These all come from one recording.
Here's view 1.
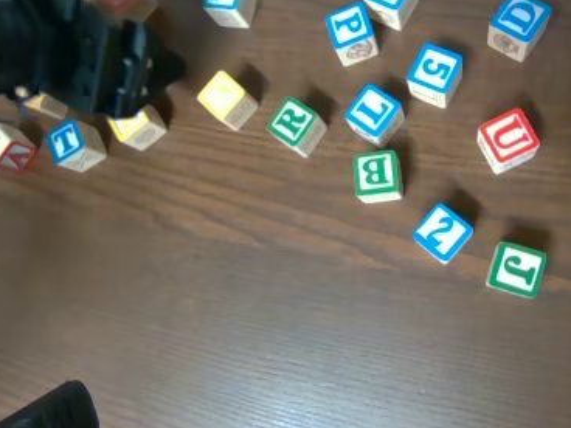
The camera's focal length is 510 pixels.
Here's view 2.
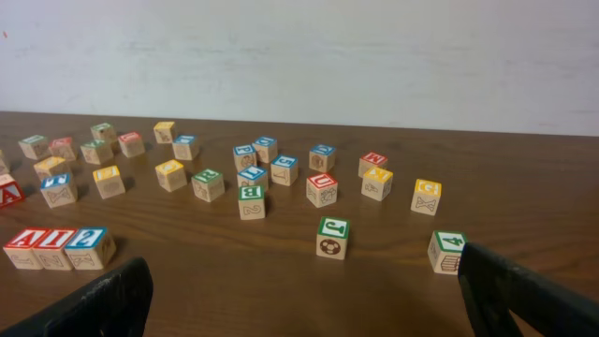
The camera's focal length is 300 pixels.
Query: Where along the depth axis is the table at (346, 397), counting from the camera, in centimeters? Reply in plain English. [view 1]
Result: The table at (346, 397) sits 35.9 centimeters from the camera.
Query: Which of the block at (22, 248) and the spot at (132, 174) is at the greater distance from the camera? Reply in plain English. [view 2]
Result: Given the block at (22, 248) and the spot at (132, 174), the farther one from the lens is the spot at (132, 174).
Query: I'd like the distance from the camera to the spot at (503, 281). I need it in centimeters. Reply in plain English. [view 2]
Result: The estimated depth of the spot at (503, 281) from the camera is 7.4 centimeters.
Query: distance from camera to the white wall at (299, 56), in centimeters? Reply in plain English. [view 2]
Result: The estimated depth of the white wall at (299, 56) from the camera is 56.2 centimeters.
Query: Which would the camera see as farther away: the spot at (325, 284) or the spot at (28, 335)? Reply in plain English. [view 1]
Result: Of the spot at (325, 284) and the spot at (28, 335), the one with the larger depth is the spot at (28, 335).
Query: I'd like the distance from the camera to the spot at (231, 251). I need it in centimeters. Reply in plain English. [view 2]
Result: The camera sees the spot at (231, 251) at a depth of 32.8 centimeters.
